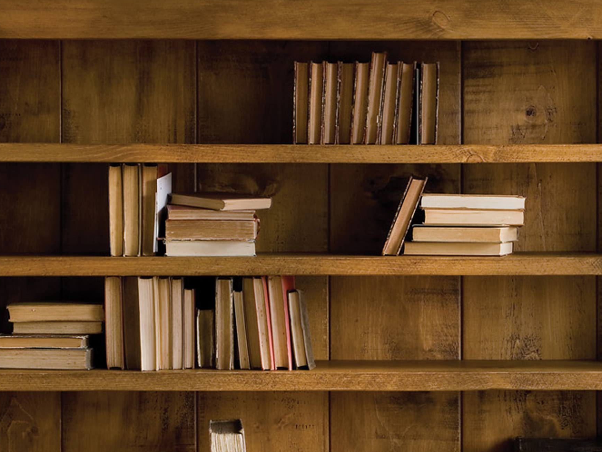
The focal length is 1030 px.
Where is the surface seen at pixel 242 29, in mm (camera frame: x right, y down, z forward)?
(-132, -442, 2336)

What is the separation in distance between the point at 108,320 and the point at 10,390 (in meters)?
0.28

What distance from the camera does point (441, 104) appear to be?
259 cm

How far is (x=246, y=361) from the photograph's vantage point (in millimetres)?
2393

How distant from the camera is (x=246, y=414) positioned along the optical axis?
2611mm

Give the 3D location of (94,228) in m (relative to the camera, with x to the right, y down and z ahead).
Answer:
(-0.52, 0.01, 2.61)

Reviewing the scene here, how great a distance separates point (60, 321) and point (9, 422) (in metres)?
0.38

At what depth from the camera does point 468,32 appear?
2320mm

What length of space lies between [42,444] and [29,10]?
3.51 feet

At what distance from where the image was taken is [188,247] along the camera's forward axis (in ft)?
7.78

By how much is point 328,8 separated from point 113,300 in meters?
0.83

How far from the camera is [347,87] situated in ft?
7.92

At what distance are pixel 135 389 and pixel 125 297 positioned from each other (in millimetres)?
219

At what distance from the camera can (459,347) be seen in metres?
2.60

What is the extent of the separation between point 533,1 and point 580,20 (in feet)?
0.38

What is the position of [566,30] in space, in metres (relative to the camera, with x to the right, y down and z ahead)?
(0.60, -0.44, 2.31)

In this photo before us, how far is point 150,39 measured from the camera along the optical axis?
2508mm

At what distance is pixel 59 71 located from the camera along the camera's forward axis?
261 centimetres
